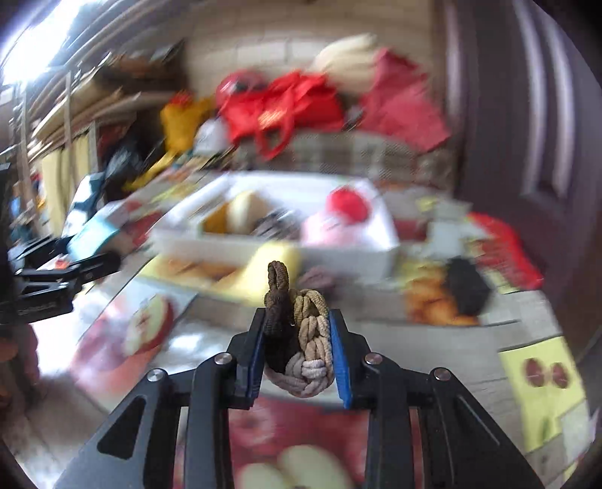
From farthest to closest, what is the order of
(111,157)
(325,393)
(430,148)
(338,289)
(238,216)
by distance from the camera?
(111,157) > (430,148) > (238,216) > (338,289) > (325,393)

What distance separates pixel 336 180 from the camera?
434mm

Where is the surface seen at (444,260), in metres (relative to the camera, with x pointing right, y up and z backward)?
(0.205, -0.008, -0.281)

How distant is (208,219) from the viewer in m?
0.261

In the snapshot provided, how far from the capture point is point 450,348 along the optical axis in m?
0.167

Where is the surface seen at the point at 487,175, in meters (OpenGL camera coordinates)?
(0.611, 0.257, -0.534)

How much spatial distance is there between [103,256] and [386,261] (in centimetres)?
27.2

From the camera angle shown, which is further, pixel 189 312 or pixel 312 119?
pixel 312 119

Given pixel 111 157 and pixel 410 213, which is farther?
pixel 111 157

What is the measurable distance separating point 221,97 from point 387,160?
66.9 centimetres

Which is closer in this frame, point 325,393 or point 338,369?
point 338,369

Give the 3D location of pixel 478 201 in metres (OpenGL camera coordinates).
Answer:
(0.596, 0.179, -0.583)

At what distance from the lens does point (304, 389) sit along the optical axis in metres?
0.088

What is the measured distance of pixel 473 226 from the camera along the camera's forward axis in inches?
14.52

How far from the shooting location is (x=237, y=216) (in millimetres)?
285

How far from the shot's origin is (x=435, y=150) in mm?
537

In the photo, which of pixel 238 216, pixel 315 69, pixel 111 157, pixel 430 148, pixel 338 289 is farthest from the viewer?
pixel 111 157

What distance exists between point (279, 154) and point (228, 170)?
0.241m

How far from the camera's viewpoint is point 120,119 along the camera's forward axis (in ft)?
2.517

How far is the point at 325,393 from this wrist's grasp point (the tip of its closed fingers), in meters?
0.067

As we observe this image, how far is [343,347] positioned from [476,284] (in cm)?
19.9

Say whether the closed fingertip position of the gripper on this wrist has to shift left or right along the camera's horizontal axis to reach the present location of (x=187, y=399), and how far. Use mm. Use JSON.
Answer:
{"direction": "left", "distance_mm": 37}

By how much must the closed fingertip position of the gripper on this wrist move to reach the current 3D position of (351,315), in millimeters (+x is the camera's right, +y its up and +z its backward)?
(48, -20, -79)

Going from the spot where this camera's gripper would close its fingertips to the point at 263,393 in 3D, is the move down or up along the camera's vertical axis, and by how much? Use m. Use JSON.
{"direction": "down", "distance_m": 0.063}

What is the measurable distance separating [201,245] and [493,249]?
44.9 cm

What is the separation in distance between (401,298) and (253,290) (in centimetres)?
15.2

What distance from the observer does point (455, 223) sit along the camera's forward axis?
0.283 m
